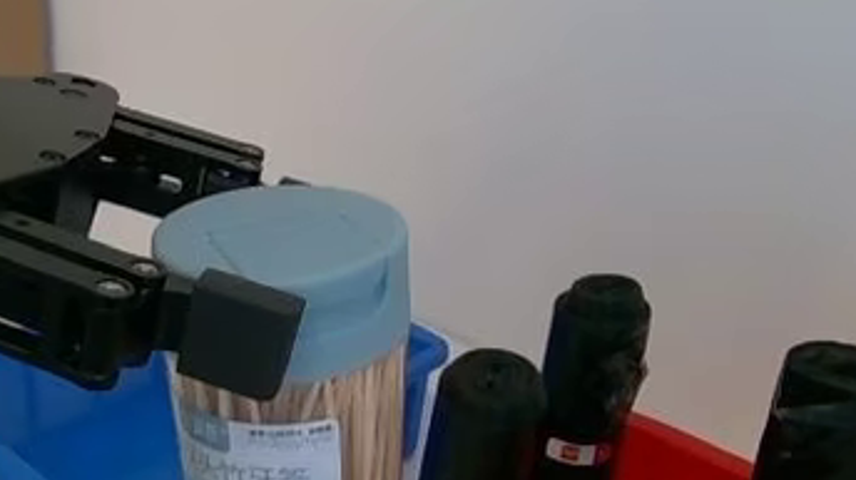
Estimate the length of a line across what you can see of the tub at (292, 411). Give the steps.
Actual span ≈ 4.5 cm
Edges: (174, 418), (404, 389)
Span in pixels = √((404 - 174)² + (418 - 389)²) = 232 px
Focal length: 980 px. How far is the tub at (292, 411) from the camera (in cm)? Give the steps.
Distance = focal length · actual span / span in pixels = 980 · 4.5 / 232 = 19.0 cm
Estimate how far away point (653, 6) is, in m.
0.509
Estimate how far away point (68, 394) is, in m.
0.568
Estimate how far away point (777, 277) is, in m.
0.510
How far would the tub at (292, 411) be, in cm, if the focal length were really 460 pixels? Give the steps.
Distance = focal length · actual span / span in pixels = 460 · 4.5 / 232 = 8.9 cm
